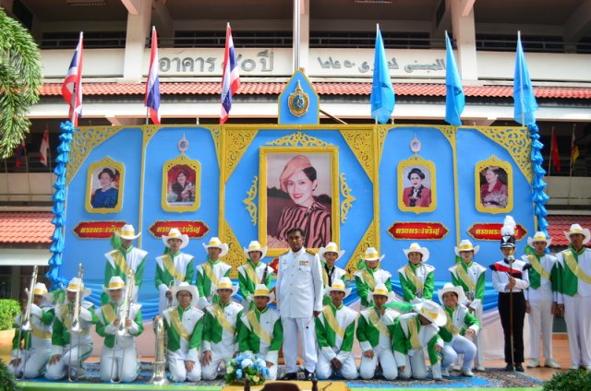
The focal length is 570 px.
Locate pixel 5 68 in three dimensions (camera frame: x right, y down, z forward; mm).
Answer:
(-4832, -2113, 9500)

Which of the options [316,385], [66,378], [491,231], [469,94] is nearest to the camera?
[316,385]

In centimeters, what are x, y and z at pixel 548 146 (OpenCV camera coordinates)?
(780, -152, 1758)

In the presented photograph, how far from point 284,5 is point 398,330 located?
13524 millimetres

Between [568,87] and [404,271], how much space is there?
10915mm

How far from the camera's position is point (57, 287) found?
31.8ft

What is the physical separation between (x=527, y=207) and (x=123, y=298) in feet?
22.5

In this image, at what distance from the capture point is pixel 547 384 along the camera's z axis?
5.45m

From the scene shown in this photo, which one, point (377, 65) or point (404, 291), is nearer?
point (404, 291)

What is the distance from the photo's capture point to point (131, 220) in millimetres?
10070

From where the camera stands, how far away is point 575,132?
1786 cm

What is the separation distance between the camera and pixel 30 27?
18625 millimetres

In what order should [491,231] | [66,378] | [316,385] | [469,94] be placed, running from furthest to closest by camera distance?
[469,94] → [491,231] → [66,378] → [316,385]

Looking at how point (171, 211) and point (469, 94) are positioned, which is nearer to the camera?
point (171, 211)

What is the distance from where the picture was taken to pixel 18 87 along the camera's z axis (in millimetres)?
9656

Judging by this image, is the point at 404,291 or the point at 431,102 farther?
the point at 431,102

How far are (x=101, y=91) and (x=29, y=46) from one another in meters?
5.95

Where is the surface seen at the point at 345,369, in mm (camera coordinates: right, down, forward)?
(669, 2315, 7594)

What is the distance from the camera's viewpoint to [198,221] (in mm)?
10000

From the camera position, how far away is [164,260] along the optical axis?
8.91 m

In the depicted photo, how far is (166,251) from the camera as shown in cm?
906

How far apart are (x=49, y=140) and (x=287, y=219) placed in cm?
1118

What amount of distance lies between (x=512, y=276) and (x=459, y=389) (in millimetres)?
2495
